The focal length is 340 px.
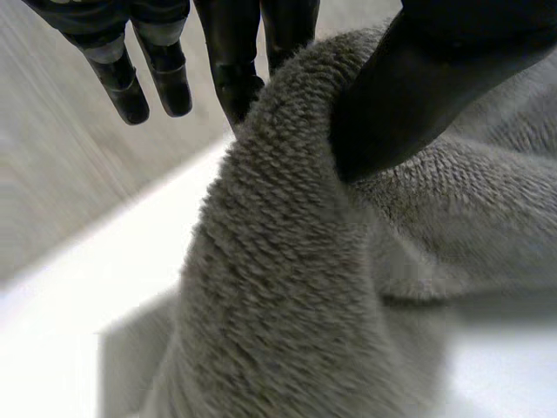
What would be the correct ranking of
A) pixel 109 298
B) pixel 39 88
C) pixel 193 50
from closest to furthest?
1. pixel 109 298
2. pixel 39 88
3. pixel 193 50

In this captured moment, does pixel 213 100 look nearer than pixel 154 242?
No

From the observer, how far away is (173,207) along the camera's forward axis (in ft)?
1.635

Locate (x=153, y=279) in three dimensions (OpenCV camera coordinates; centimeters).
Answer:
(-12.7, 6.9, 34.5)

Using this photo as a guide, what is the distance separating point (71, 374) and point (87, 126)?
0.413 meters

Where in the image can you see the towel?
(287,260)

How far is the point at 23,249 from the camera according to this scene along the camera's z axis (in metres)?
0.514

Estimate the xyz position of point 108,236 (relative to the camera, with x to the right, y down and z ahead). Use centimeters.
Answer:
(-25.8, 3.7, 51.2)

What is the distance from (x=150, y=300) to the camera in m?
0.315

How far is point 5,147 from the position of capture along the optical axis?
48.7 centimetres

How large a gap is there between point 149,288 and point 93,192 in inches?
12.50

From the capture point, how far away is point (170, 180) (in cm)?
63.2

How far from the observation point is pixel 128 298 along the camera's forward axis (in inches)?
13.16

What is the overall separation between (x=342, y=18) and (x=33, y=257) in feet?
2.943

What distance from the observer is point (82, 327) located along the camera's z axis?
0.325 m

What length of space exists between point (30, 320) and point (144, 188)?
0.291 metres

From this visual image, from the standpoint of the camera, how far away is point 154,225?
46.9 centimetres

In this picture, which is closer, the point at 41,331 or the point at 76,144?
the point at 41,331
